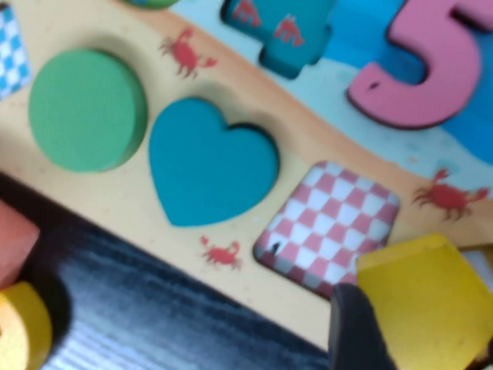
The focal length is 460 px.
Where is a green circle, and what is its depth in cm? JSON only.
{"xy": [85, 108], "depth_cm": 9.0}
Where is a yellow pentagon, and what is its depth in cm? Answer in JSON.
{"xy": [424, 304], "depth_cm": 8.5}
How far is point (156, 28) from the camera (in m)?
0.09
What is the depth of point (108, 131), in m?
0.09
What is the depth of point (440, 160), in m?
0.09
